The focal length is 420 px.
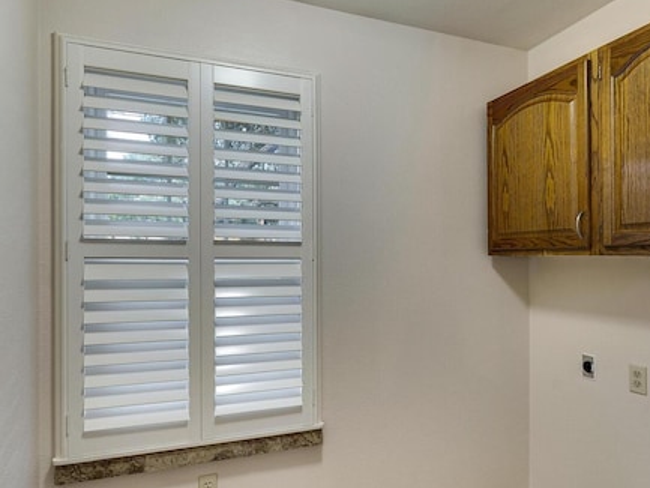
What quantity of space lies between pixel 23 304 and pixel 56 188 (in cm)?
44

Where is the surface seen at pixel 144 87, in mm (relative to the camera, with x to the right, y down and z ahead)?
(-694, -601, 1684)

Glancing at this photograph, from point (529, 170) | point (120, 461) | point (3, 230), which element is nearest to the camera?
point (3, 230)

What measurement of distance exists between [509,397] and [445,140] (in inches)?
55.1

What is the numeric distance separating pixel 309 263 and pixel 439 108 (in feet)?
3.41

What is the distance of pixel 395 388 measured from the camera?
201 cm

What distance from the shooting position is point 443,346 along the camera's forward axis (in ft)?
6.89

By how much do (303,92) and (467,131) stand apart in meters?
0.89

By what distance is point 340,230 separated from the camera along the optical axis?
1.94 m

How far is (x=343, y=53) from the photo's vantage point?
199 centimetres

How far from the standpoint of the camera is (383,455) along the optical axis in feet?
6.50

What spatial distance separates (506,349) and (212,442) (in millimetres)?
1539

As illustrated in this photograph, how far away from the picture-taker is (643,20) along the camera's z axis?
1761 millimetres

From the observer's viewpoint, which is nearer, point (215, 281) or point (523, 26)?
point (215, 281)

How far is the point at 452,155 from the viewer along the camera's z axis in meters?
2.16

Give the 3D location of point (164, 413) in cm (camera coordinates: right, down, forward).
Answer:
(-62, 66, 165)

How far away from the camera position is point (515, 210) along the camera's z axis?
1.99 metres

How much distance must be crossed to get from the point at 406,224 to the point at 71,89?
1480 mm

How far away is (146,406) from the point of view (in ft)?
5.37

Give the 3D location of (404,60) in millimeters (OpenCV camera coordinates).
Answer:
(392, -892, 2095)

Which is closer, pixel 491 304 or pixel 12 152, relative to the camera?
pixel 12 152

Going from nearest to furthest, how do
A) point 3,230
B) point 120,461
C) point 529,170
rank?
point 3,230 → point 120,461 → point 529,170

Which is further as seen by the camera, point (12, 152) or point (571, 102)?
point (571, 102)
